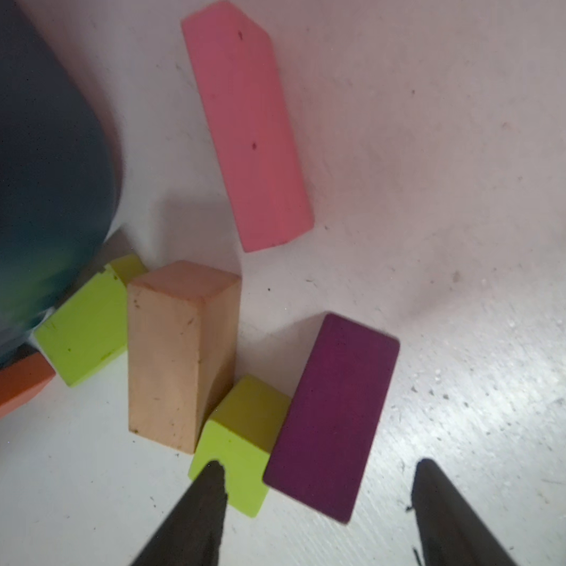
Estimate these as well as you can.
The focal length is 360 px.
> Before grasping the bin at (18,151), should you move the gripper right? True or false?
False
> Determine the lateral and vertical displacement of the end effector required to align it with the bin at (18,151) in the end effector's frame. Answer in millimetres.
Left by 82 millimetres and up by 73 millimetres
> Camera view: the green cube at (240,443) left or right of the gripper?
Left
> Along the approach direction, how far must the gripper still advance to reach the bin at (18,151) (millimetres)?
About 37 millimetres
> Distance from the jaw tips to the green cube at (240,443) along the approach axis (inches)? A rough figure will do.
About 1 inch
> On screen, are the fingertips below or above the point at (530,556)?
Above
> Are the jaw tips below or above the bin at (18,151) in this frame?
Below
